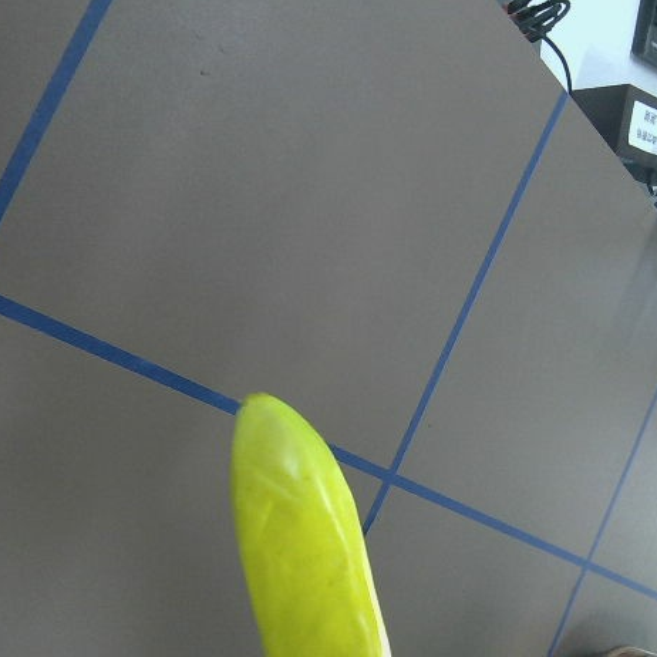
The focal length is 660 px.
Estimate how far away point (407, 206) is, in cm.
54.1
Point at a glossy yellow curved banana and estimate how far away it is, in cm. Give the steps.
Location: (293, 506)
Edges: (239, 545), (358, 516)
Apparent size = √((358 - 239)² + (545 - 516)²) = 122 px
Real size ≈ 3.2 cm
Depth = focal length × real size / apparent size = 660 × 3.2 / 122 = 17.3 cm
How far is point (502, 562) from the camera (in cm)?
71.1
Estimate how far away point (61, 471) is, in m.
0.418
